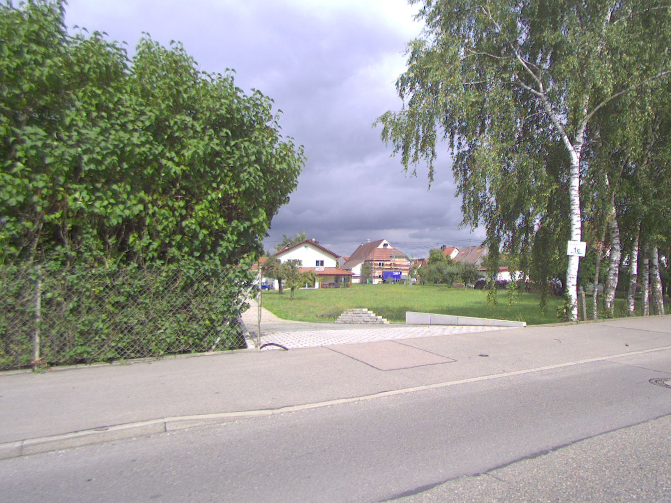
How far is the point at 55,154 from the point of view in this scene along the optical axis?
5773mm

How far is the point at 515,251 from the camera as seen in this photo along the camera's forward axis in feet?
43.9

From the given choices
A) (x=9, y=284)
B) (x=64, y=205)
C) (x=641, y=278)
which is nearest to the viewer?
(x=9, y=284)

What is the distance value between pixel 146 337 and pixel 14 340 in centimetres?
147

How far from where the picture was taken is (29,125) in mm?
5631

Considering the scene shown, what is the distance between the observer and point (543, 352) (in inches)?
285

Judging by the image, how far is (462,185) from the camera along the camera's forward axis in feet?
48.3

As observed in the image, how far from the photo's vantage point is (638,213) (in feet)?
40.1

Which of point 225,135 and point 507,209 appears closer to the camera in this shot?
point 225,135

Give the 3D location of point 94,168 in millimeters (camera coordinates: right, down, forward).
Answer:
(-3060, -1018, 6092)

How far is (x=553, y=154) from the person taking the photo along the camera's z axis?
1261cm

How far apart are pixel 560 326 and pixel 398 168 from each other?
6.25 metres

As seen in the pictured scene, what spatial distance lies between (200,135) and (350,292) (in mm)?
45455

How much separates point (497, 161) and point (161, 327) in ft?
29.7

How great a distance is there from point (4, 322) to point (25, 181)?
66.7 inches

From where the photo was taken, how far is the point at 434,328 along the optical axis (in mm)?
9436

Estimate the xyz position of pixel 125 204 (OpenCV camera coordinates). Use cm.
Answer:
(-277, -60, 630)

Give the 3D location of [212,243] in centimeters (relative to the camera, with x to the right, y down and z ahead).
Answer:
(-209, -13, 796)

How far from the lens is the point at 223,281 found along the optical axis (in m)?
7.21

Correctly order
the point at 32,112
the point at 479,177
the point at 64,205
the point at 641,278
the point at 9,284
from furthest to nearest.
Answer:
the point at 641,278 → the point at 479,177 → the point at 64,205 → the point at 32,112 → the point at 9,284

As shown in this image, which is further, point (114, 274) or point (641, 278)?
point (641, 278)

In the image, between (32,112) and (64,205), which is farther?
(64,205)

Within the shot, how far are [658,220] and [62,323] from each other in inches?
540
